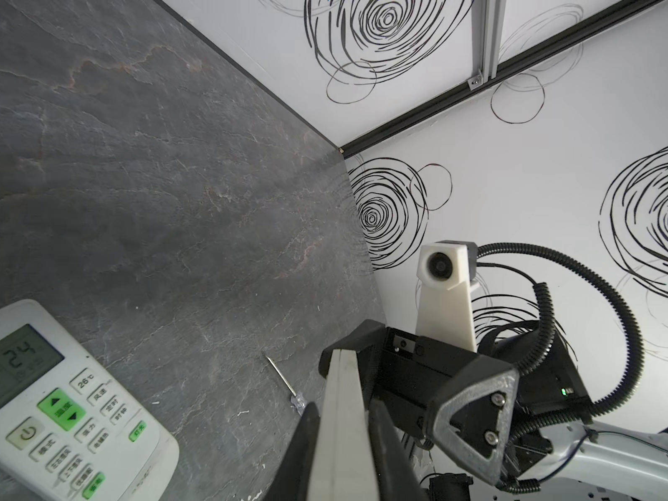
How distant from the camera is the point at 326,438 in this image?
0.242ft

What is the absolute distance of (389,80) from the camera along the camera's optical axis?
0.66 meters

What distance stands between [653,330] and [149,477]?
2.931 feet

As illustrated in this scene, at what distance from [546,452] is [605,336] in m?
0.53

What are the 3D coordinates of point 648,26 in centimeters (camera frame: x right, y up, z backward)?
(68.8, 45.8, -59.1)

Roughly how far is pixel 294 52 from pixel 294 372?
512mm

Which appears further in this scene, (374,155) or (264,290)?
(374,155)

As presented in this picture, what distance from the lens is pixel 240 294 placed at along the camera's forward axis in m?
0.33

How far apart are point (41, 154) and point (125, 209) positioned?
5.8 centimetres

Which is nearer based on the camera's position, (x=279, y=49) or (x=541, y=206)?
(x=279, y=49)

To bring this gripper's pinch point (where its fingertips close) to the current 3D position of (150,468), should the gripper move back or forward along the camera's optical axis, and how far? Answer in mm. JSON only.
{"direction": "forward", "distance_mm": 100}

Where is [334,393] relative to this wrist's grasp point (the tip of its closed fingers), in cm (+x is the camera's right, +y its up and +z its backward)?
(-0.3, 0.5, -0.5)

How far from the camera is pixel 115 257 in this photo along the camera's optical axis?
0.752 feet

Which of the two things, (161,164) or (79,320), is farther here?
(161,164)

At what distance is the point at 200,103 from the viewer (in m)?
0.37

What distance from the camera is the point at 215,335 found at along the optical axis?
28.6cm

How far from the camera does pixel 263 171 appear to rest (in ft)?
1.46

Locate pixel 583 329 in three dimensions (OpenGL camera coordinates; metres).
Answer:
(0.578, -0.171, -0.620)

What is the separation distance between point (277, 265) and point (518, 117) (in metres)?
0.70

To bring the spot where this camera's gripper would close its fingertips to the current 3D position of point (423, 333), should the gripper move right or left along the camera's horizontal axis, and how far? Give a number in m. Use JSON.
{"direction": "right", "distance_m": 0.073}

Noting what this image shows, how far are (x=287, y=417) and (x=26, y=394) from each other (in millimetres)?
242

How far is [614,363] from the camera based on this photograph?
593 millimetres

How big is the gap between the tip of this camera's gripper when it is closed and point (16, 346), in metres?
0.19

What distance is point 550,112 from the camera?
66.3cm

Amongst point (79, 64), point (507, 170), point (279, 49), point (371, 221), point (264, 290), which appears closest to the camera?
point (79, 64)

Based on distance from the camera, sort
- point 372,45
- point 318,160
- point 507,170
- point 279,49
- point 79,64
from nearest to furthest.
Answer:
point 79,64 → point 279,49 → point 372,45 → point 318,160 → point 507,170

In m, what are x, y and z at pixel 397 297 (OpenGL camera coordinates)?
(0.187, -0.129, -0.811)
